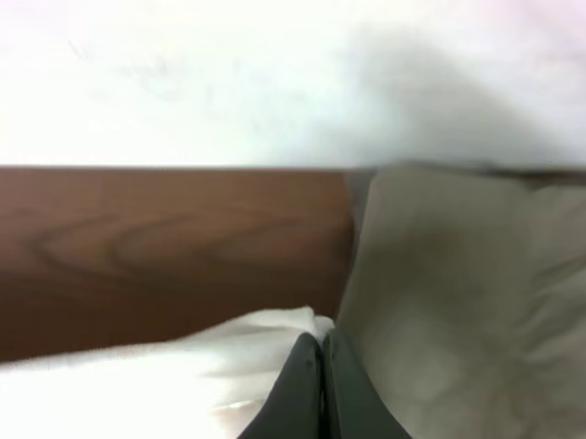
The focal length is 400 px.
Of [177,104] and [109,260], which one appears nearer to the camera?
[177,104]

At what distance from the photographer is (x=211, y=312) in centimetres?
39.6

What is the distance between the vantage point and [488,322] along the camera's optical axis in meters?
0.274

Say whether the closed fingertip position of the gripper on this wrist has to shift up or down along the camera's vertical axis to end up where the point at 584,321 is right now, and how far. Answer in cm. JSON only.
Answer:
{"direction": "down", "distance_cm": 3.7}

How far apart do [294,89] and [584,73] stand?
0.239 metres

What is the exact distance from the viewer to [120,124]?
1.385ft

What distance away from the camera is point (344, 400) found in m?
0.062

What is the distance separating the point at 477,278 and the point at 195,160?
327 millimetres

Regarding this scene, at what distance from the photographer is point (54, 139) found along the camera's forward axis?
45.7 centimetres

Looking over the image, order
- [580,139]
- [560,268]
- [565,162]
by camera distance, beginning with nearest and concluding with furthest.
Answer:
[560,268], [580,139], [565,162]

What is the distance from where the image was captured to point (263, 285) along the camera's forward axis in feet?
1.321

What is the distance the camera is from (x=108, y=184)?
491 millimetres

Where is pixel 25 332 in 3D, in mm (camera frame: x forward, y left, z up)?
(410, 266, -113)

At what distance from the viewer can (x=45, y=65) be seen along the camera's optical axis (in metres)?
0.358

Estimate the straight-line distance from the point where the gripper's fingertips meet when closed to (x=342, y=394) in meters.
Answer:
0.032

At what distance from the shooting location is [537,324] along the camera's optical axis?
0.903ft

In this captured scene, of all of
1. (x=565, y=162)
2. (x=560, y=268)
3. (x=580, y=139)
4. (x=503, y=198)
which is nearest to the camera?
(x=560, y=268)

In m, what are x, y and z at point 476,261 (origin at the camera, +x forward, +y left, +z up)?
(0.291, -0.140, -0.032)

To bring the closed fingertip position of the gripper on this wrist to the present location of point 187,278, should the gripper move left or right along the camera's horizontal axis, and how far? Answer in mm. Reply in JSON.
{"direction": "left", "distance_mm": 114}

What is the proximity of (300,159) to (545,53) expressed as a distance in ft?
0.811

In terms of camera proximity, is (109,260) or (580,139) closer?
(580,139)

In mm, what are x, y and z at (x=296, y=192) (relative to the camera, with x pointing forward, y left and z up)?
(454, -5, 31)

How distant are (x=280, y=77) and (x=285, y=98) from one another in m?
0.024

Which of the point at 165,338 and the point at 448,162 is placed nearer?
the point at 165,338

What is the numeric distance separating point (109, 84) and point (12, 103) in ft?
0.383

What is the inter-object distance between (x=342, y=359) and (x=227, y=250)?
0.360 metres

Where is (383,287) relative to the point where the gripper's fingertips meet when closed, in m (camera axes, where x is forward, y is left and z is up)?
(0.204, -0.064, -0.017)
